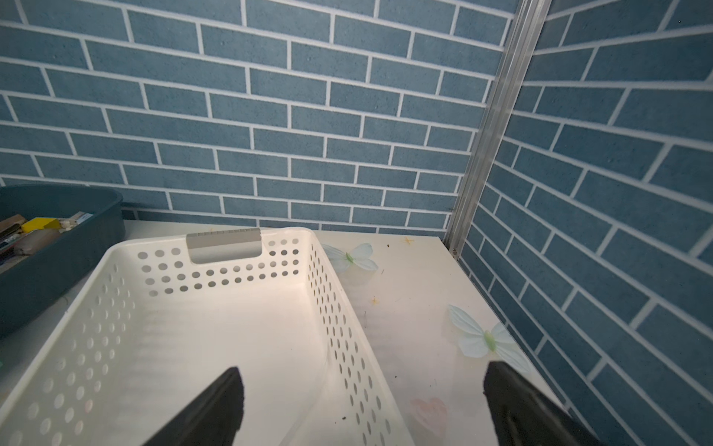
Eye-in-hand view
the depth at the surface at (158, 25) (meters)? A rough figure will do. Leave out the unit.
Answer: 0.36
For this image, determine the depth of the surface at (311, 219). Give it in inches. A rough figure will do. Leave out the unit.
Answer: 20
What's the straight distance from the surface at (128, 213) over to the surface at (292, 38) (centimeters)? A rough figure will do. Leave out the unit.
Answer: 44
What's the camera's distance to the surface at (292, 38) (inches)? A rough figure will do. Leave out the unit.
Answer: 15
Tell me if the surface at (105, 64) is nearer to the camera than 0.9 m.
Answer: yes
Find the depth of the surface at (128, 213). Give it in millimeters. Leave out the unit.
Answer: 487
